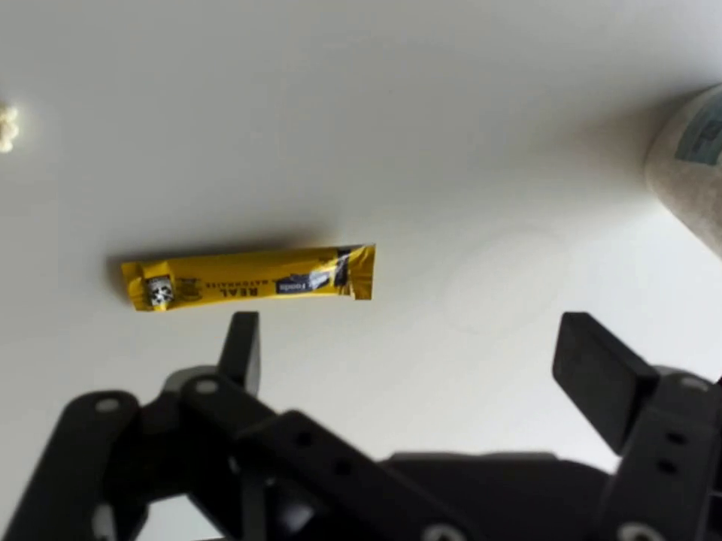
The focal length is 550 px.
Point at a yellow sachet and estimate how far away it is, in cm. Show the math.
Location: (246, 279)
Edge pixels: (125, 285), (373, 271)
Size in pixels = sqrt((373 - 125)**2 + (285 - 271)**2) = 248 px
Real size ~ 10.7 cm
Distance = focal length * real size / size in pixels = 550 * 10.7 / 248 = 23.7 cm
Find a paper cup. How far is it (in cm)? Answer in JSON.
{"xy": [720, 176], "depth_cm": 21.2}
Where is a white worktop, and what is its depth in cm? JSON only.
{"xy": [6, 368], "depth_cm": 26.1}
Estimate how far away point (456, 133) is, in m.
0.228
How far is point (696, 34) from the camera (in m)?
0.221
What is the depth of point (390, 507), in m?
0.074
